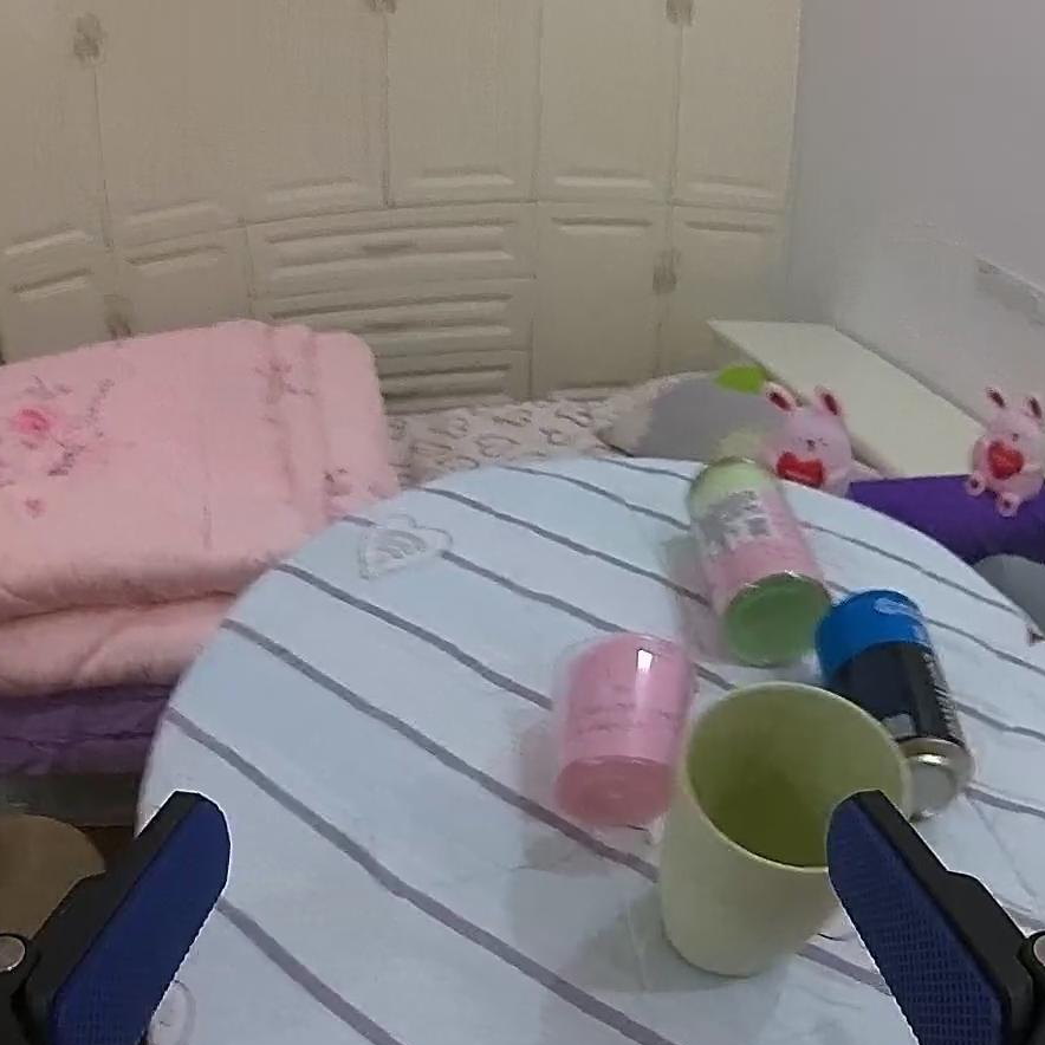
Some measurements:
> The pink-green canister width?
About 6 centimetres
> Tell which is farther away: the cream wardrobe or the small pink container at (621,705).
The cream wardrobe
